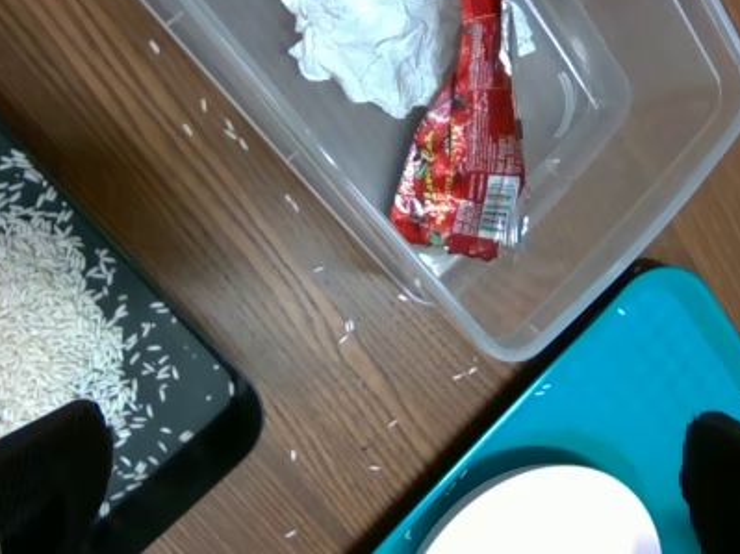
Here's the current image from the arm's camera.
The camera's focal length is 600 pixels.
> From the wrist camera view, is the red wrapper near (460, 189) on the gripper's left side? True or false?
false
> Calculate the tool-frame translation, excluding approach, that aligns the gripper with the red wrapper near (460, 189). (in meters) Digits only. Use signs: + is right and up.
(0.033, -0.051)
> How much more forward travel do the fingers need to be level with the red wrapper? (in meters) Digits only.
0.219
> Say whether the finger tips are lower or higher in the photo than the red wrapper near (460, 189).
lower
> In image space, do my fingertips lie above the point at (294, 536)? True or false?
true
